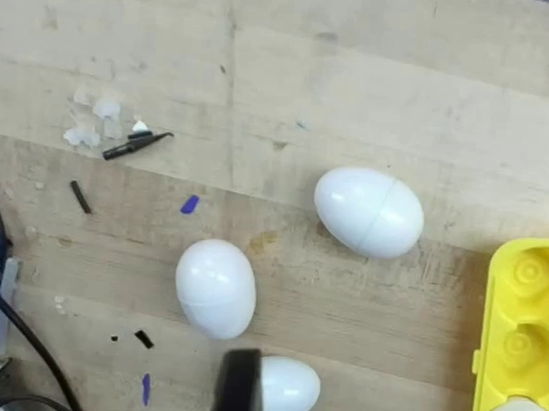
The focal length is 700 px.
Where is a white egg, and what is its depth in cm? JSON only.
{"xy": [213, 278], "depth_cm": 38.9}
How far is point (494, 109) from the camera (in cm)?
37.6
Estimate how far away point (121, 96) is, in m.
0.39
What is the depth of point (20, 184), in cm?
42.0
